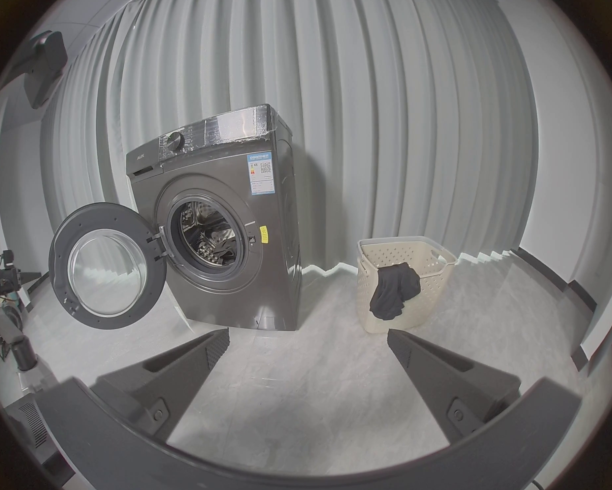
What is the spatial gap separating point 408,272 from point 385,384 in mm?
410

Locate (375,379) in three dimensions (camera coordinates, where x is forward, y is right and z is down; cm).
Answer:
(49.3, 25.1, 48.5)

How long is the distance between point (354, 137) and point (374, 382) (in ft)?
3.69

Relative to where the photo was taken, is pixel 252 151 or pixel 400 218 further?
pixel 400 218

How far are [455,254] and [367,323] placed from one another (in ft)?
3.40

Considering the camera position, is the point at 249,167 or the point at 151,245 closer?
the point at 249,167

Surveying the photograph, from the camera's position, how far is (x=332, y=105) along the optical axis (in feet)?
2.42

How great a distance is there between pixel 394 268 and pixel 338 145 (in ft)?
2.38

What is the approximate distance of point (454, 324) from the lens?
0.63 metres

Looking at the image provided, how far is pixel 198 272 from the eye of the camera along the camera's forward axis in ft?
1.99

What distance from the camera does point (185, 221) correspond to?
759 millimetres

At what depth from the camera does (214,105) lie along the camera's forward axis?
70.9 cm

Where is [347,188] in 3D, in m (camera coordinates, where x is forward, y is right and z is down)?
(0.974, 0.244, -0.337)

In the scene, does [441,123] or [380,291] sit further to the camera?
[441,123]

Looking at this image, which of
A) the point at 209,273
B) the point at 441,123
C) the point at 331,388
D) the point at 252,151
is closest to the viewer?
the point at 252,151

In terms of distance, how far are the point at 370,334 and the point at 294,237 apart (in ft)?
1.79

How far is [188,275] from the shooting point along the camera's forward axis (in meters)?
0.62

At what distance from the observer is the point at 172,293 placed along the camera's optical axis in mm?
673

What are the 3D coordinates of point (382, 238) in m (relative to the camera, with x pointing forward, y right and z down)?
(0.737, 0.343, -0.027)

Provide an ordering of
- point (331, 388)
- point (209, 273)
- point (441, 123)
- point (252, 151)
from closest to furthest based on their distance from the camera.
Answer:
point (252, 151) → point (331, 388) → point (209, 273) → point (441, 123)

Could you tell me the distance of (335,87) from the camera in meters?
0.70

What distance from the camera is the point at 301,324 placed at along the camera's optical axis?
761 mm

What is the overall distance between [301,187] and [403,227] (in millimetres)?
705
